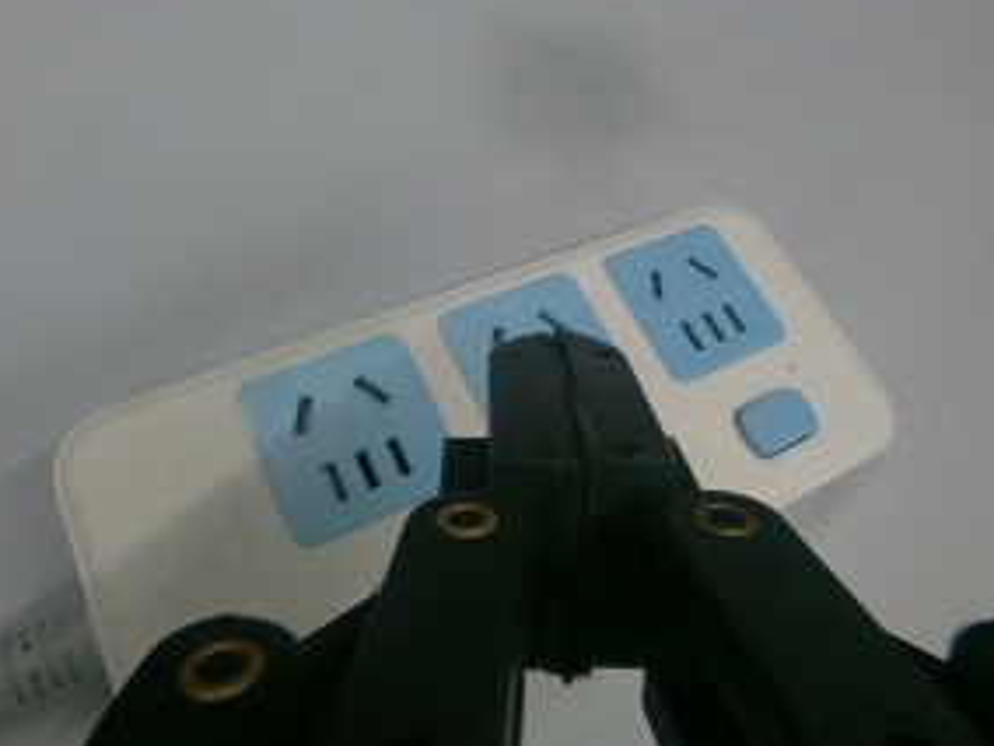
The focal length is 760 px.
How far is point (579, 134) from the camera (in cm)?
23.4
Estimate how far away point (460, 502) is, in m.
0.074
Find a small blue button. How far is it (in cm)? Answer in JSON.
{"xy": [775, 422], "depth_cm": 16.3}
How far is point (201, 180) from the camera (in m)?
0.199
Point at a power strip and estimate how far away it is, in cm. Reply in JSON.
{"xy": [239, 481], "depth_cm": 13.5}
